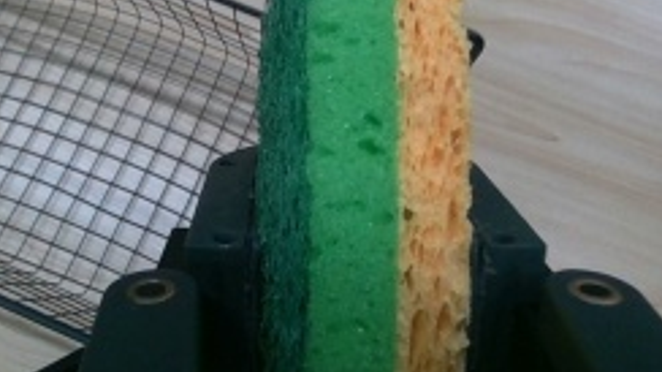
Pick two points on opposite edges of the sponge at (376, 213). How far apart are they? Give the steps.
Actual size ≈ 2.7 cm
Endpoints: (259, 213), (465, 213)
Size in pixels = 465 − 259 = 206 px
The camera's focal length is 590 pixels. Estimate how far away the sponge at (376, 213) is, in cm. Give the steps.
Distance = focal length × actual size ÷ size in pixels = 590 × 2.7 ÷ 206 = 7.7 cm
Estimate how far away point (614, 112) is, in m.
0.32
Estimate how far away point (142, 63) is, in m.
0.32
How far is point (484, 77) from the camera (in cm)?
32.3
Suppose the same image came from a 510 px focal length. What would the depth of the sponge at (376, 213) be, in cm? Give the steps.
Distance = focal length × actual size ÷ size in pixels = 510 × 2.7 ÷ 206 = 6.7 cm
